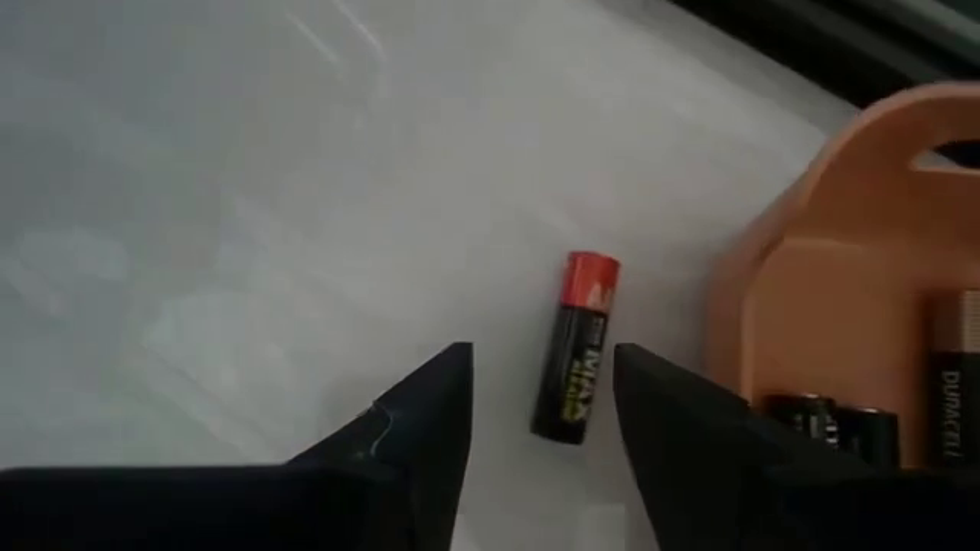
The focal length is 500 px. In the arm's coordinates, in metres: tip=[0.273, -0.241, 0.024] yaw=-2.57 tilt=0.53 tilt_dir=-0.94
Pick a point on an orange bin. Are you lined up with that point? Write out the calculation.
Orange bin: at (858, 276)
Spot straight below the gripper: (535, 363)
Offset right in the picture ≈ 0.092 m
Offset up in the picture ≈ 0.024 m
Picture right, in the arm's axes = (cos(yaw), sin(yaw)) = (cos(-2.57), sin(-2.57)) = (-0.841, -0.541)
Picture up, in the arm's axes = (-sin(yaw), cos(yaw)) = (0.541, -0.841)
Move = offset right · picture right + offset up · picture up = 0.092 · (-0.841, -0.541) + 0.024 · (0.541, -0.841) = (-0.064, -0.070) m
Target = tip + move = (0.273, -0.241) + (-0.064, -0.070) = (0.209, -0.311) m
Length of the move = √((-0.064)² + (-0.070)²) = 0.095 m
Lined up (within 0.02 m)? 0.095 ≥ 0.02, so no
